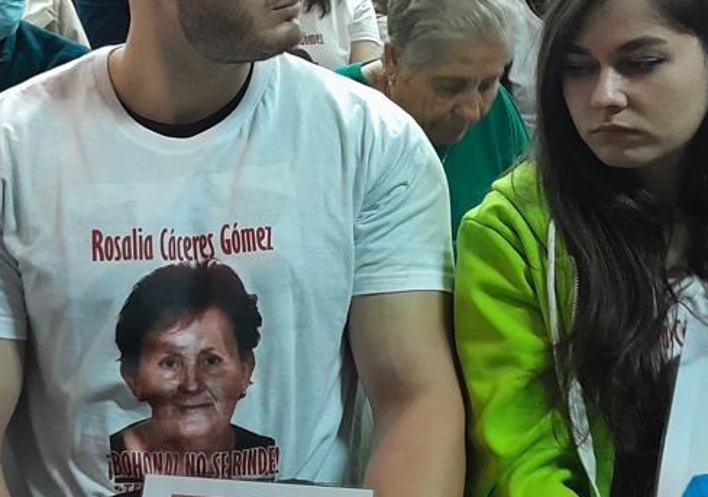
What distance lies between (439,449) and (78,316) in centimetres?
46

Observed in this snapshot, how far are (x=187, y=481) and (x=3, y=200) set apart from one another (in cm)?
43

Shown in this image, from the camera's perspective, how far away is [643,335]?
159 centimetres

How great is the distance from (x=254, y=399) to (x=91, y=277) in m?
0.25

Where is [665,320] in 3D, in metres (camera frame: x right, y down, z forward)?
(0.38, 0.09, 1.62)

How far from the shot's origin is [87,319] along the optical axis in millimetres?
1583

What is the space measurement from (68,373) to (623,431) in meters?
0.67

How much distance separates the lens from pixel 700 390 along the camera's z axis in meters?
1.52

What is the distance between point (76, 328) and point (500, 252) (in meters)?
0.52

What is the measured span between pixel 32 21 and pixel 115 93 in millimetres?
1569

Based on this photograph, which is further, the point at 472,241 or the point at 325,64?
the point at 325,64

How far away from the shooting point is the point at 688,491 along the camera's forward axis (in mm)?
1487

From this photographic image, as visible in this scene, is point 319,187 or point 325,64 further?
point 325,64

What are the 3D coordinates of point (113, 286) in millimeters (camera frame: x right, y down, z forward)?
(-284, 44, 1580)

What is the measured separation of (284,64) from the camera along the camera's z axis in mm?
1749

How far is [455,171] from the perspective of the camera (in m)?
2.41

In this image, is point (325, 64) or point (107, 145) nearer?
point (107, 145)

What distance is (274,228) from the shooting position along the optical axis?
162cm

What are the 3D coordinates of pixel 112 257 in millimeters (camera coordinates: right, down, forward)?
(-286, 10, 1580)

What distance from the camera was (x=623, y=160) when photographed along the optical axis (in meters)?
1.63

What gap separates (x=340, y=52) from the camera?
3392 mm
